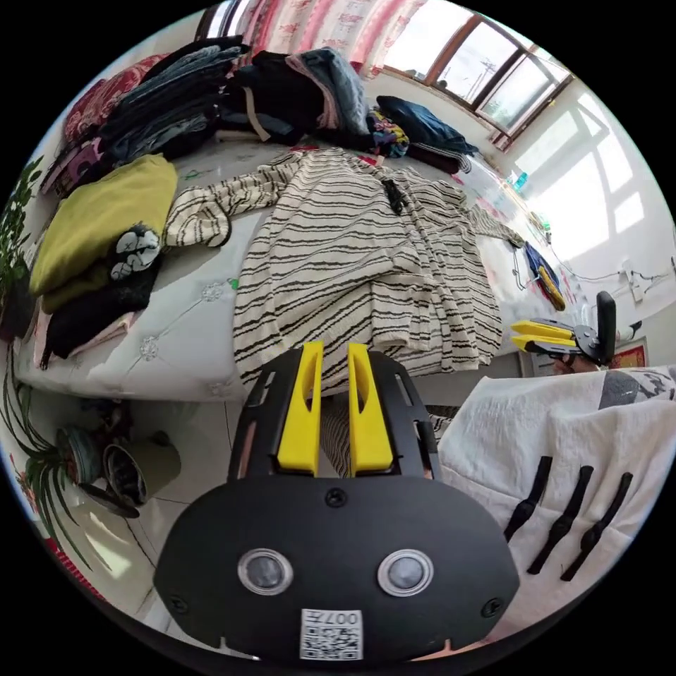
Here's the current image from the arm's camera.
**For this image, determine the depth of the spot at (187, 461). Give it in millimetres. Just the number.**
762

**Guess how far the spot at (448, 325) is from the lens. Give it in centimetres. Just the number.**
32.2

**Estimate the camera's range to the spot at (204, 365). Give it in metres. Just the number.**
0.230

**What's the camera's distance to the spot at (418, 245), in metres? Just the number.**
0.359

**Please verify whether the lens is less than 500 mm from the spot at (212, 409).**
No.

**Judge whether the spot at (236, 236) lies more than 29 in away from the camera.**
No.

